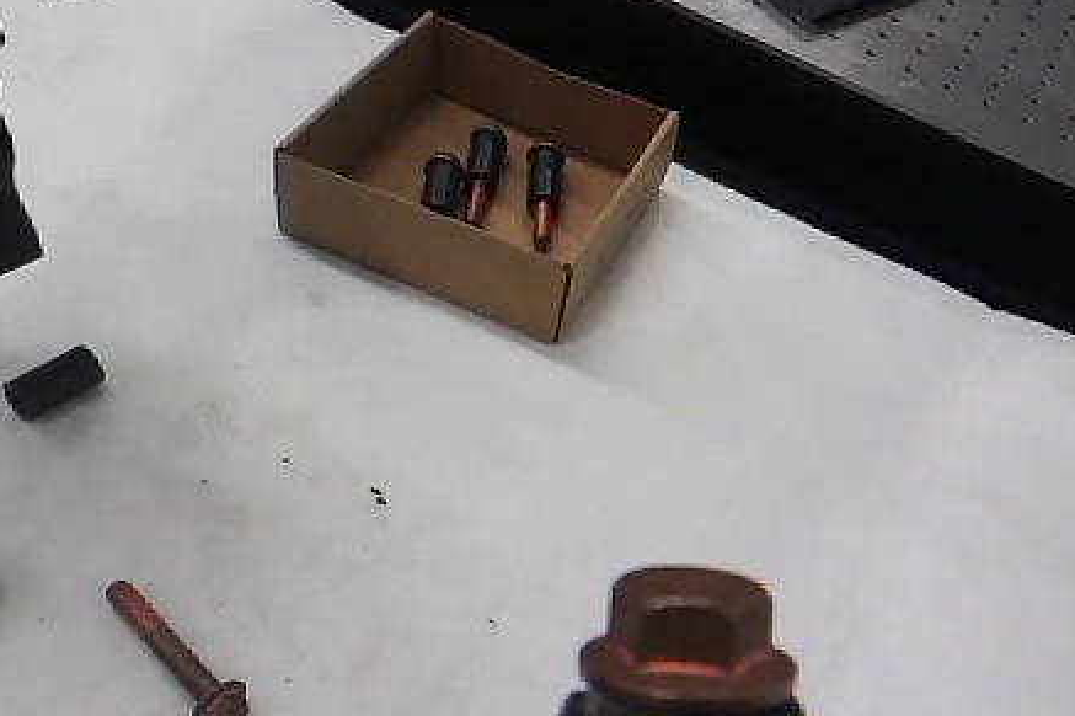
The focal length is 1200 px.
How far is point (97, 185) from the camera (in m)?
0.573
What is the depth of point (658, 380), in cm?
57.5
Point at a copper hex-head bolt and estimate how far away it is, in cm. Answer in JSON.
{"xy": [685, 645], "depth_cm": 10.2}
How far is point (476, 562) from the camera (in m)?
0.488
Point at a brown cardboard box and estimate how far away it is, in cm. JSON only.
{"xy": [348, 171], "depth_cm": 60.5}
